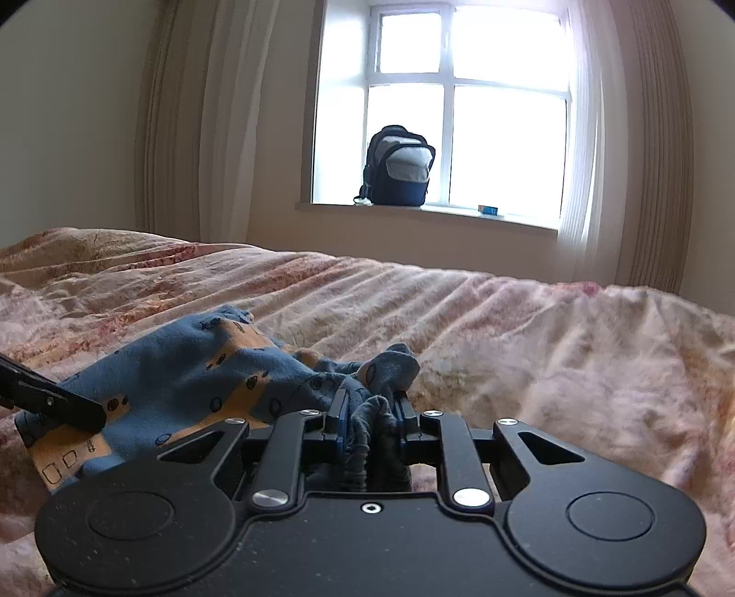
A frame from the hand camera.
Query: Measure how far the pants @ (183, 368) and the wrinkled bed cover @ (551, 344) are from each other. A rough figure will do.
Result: around 0.3 meters
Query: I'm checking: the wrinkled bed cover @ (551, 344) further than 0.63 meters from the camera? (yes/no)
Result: no
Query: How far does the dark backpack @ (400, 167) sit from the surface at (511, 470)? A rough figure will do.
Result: around 1.8 meters
